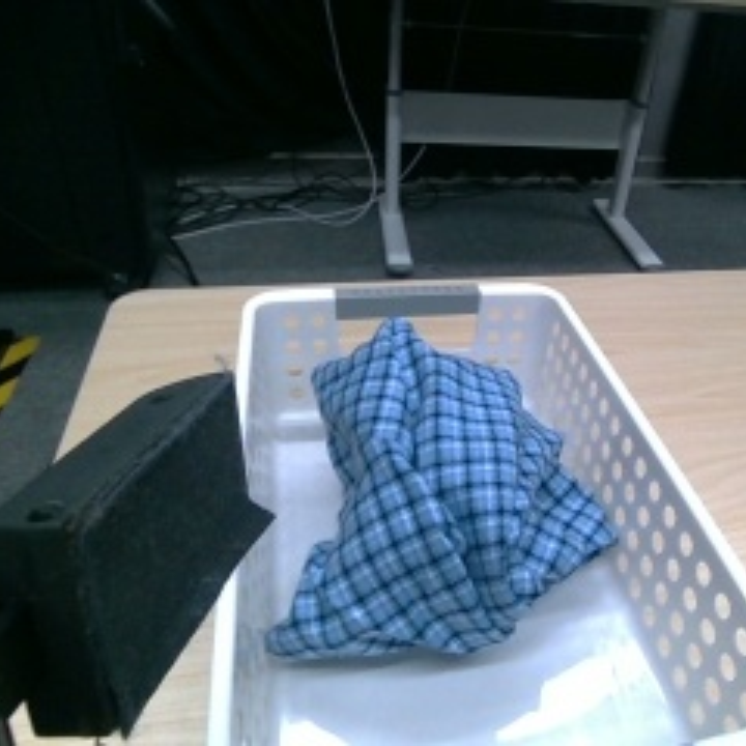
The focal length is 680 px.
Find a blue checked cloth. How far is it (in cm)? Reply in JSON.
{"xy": [474, 523], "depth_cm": 23.6}
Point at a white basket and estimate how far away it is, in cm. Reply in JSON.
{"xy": [648, 660], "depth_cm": 28.1}
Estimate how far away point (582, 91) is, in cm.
219.4
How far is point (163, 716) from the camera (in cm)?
24.8
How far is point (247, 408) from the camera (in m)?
0.283
